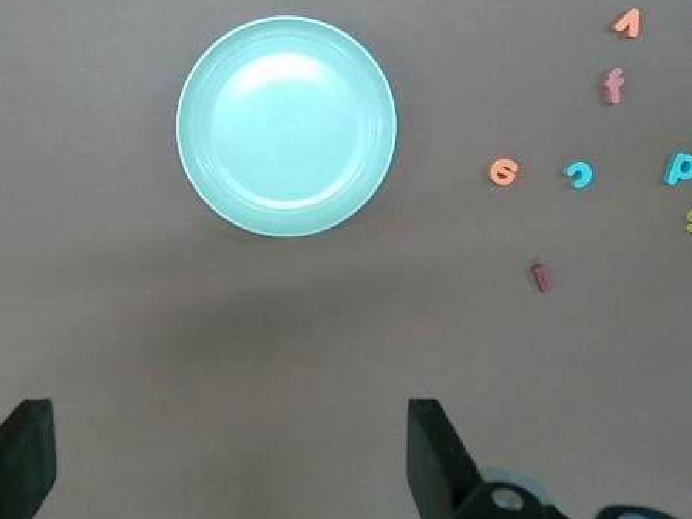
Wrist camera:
left or right from the jaws to the green plate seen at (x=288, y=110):
right
the green plate offset above or below gripper aim (wrist camera):
up: 10 centimetres
the green plate depth along approach from the fingertips:
40 centimetres
